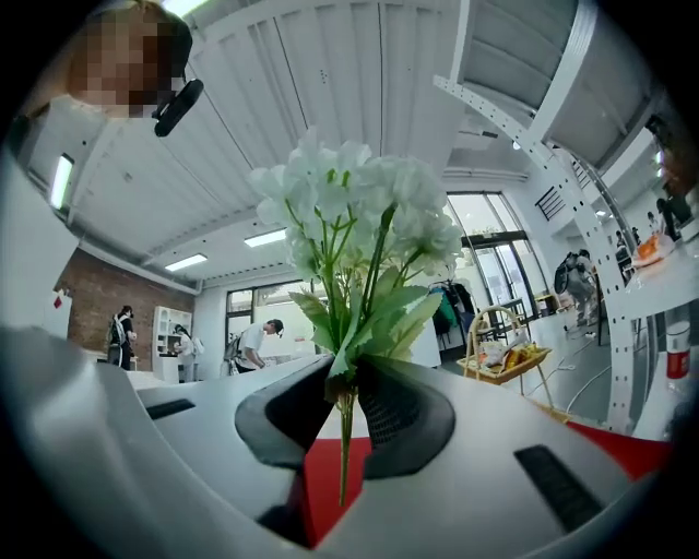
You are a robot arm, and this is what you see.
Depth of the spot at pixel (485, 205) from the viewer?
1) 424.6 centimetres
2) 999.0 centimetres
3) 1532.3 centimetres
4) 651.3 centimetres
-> 1) 424.6 centimetres
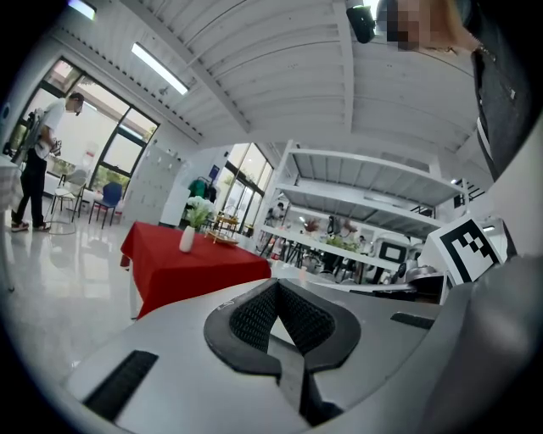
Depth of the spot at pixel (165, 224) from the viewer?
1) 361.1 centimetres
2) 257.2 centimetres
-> 2) 257.2 centimetres
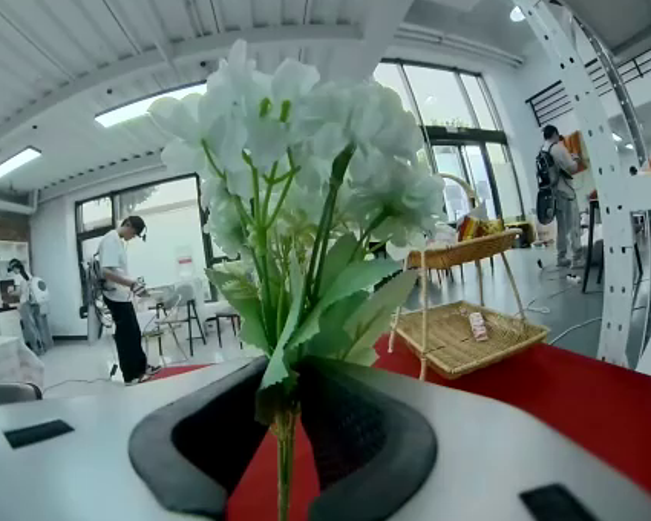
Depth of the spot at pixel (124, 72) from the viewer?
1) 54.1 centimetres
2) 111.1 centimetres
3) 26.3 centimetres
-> 2) 111.1 centimetres
